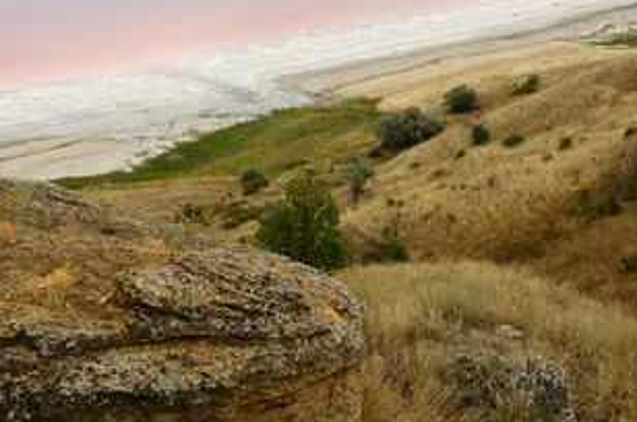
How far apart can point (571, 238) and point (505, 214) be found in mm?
2662

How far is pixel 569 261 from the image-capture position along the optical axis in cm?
1999

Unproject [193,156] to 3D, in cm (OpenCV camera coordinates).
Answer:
(-661, -291, 4165)

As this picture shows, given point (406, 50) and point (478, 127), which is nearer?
point (478, 127)

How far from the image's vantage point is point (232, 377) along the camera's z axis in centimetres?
409

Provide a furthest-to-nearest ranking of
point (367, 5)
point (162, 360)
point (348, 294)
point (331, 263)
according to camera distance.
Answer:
point (367, 5)
point (331, 263)
point (348, 294)
point (162, 360)

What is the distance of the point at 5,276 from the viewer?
456 cm

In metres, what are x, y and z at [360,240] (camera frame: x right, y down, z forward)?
(1.29, 0.90, 24.23)

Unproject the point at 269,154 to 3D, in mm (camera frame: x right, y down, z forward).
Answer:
(-2497, -2938, 40556)

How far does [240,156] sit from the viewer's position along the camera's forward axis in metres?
40.9

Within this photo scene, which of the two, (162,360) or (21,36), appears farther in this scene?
(21,36)

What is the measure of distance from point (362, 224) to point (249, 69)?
3285 cm

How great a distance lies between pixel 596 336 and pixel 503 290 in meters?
3.48

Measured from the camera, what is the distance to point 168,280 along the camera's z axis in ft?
15.2

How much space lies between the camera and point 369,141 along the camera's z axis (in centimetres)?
4076

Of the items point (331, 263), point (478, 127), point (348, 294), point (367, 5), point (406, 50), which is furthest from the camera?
point (367, 5)

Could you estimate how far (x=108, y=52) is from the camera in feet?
198

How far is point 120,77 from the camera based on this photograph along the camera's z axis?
177 ft

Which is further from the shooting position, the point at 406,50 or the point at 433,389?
the point at 406,50

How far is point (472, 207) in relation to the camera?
24495 mm

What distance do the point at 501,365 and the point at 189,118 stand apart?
41784mm

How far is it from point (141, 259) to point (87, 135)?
40296mm

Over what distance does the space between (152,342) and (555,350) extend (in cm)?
582
